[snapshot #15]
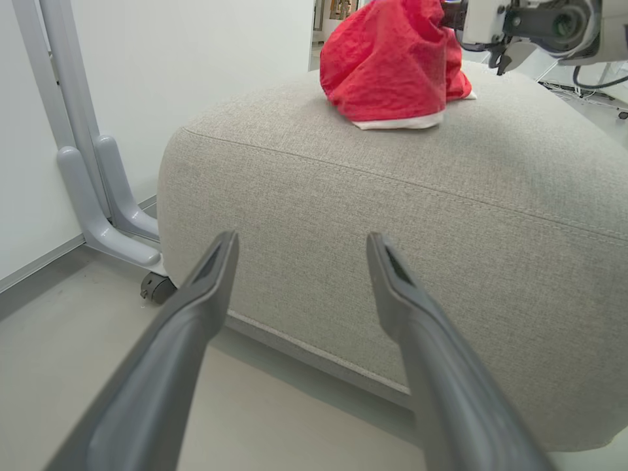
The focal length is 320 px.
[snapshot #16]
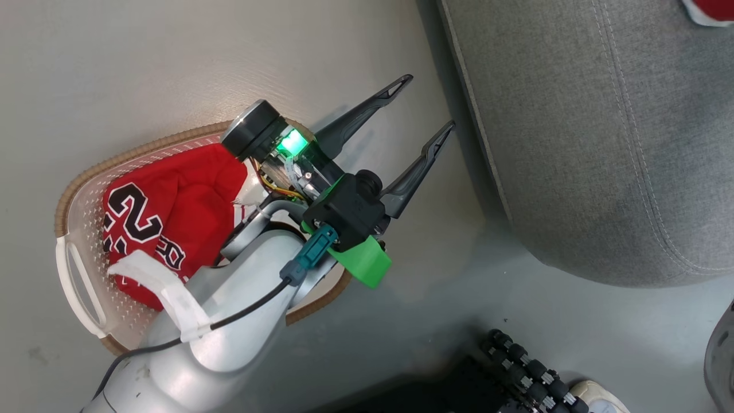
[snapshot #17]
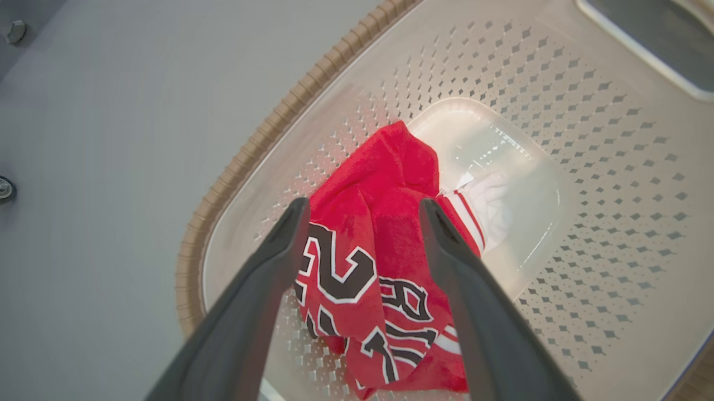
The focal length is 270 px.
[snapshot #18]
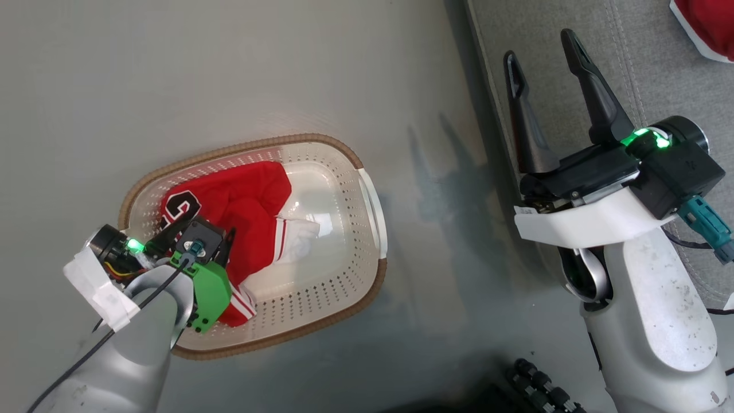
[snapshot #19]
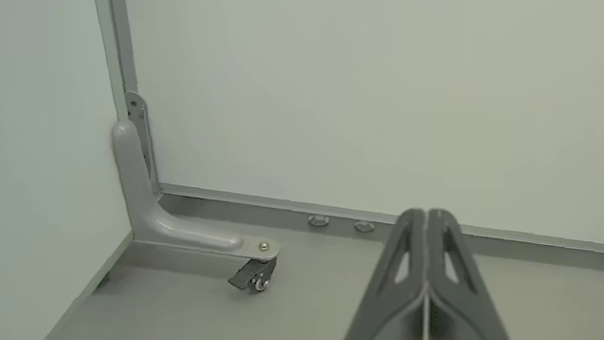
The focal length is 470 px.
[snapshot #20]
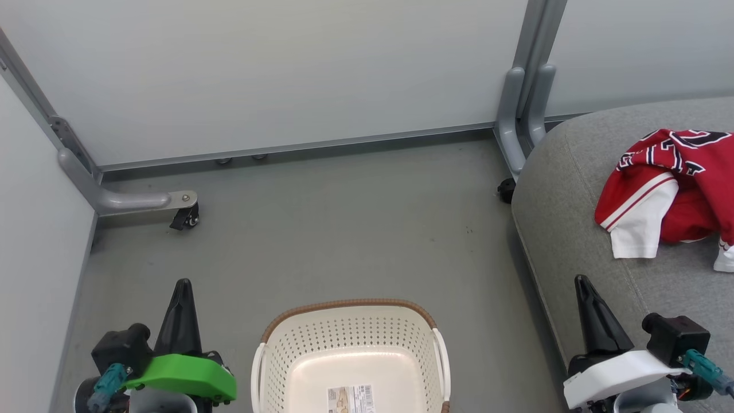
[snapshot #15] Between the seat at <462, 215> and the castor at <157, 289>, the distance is 44.6 cm.
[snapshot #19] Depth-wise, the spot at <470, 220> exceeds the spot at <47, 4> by 25.6 cm.
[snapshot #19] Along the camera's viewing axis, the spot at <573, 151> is 65.3 cm out.
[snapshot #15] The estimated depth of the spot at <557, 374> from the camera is 26.1 cm.
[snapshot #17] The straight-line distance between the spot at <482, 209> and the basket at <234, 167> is 19.5 cm.
